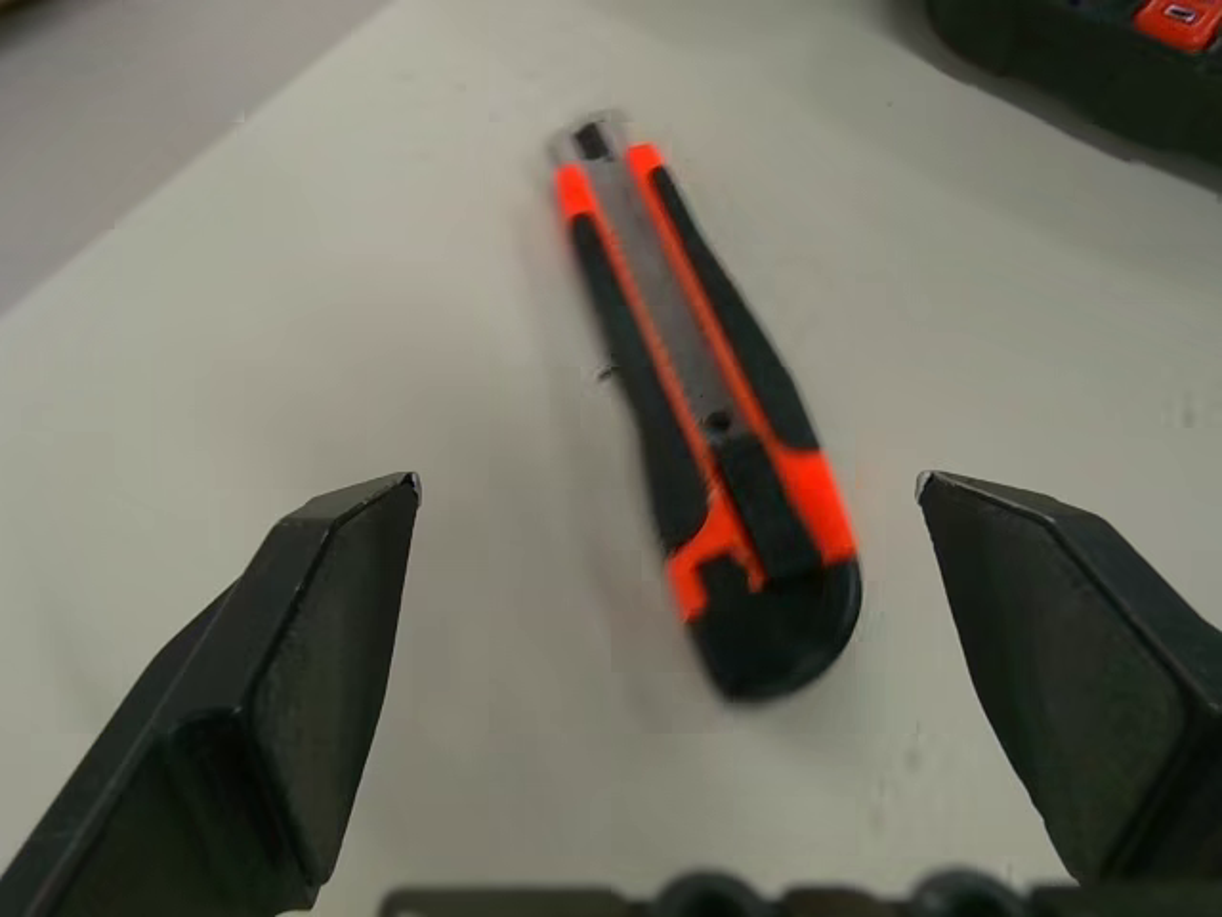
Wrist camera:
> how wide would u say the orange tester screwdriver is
Roughly 3.4 cm.
